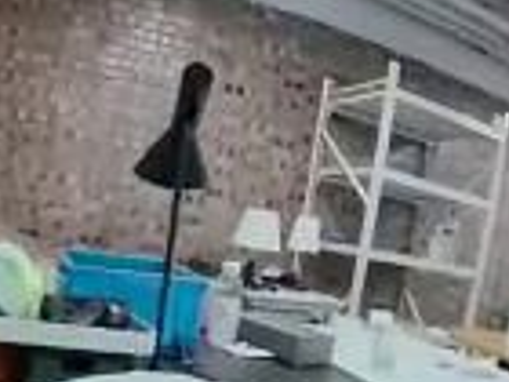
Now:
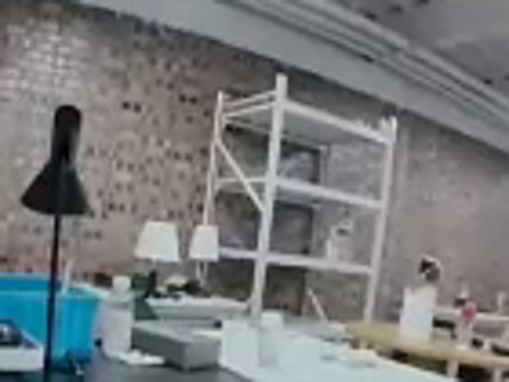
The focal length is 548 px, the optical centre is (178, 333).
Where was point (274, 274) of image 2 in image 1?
[374, 272]
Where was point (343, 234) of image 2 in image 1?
[448, 234]
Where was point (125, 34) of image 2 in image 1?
[231, 15]
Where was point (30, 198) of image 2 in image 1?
[145, 169]
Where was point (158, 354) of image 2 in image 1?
[266, 347]
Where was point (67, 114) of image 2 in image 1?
[198, 76]
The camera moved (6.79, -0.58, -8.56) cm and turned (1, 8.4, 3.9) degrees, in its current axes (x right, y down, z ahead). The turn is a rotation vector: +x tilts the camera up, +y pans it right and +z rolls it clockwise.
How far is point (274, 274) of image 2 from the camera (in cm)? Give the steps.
In image 1: (374, 272)
Lens distortion: too large to triangulate
Estimated depth ~ 377.7 cm
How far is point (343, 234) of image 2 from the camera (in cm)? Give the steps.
In image 1: (448, 234)
Lens distortion: too large to triangulate
Estimated depth ~ 329.9 cm
